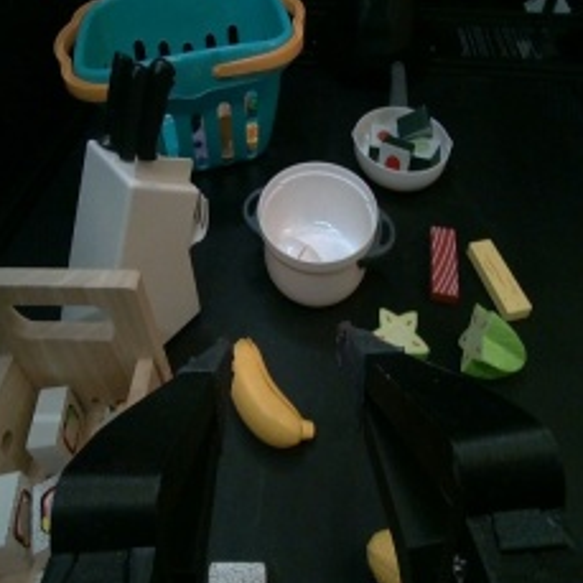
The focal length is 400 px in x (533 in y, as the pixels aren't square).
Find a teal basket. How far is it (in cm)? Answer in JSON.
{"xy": [227, 52], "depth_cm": 42.2}
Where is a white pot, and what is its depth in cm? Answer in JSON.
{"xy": [319, 225], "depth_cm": 44.3}
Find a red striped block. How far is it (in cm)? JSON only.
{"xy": [444, 240], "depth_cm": 42.7}
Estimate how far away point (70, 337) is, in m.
0.269
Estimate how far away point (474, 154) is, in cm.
52.3
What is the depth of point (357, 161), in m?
0.522
